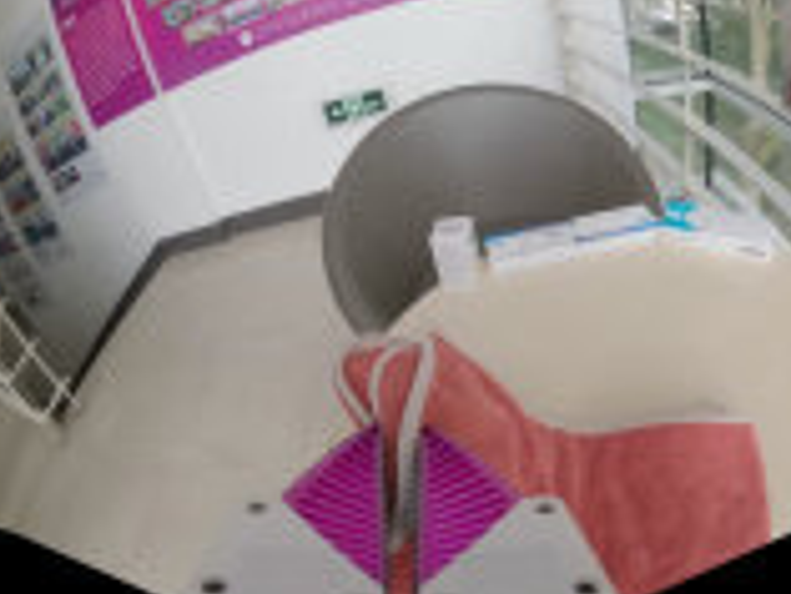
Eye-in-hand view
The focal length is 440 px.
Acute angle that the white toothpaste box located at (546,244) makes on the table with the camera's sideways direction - 3°
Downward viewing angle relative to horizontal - 36°
